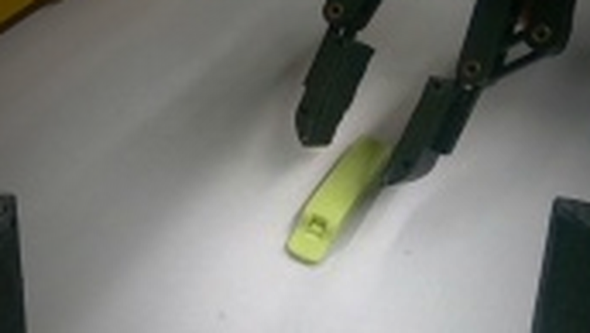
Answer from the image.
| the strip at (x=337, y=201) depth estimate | 269 millimeters |
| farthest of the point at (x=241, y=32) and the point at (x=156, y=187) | the point at (x=241, y=32) |
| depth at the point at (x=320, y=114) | 269 millimeters |
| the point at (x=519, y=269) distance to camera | 274 millimeters |
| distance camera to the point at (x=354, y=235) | 273 millimeters |
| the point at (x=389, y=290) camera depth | 258 millimeters |
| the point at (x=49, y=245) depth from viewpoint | 249 millimeters |
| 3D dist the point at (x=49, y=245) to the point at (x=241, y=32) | 150 millimeters |
